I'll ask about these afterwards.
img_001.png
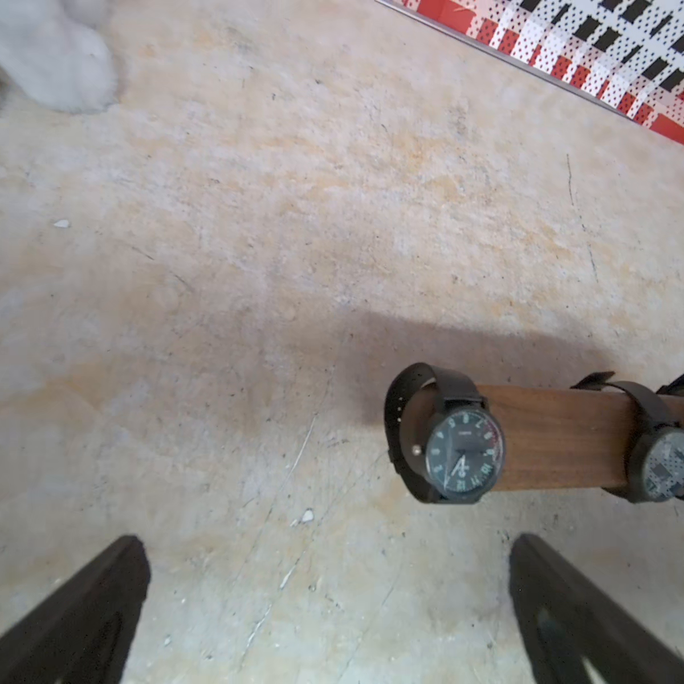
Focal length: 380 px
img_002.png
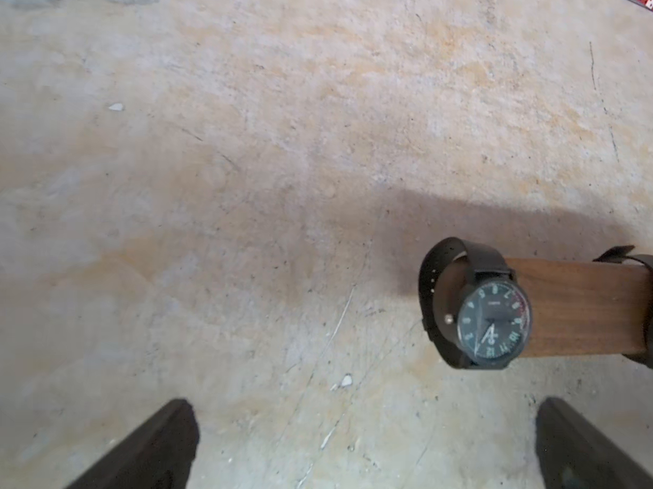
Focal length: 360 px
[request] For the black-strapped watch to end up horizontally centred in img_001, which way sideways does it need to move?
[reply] left
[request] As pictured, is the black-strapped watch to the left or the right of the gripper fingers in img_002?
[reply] right
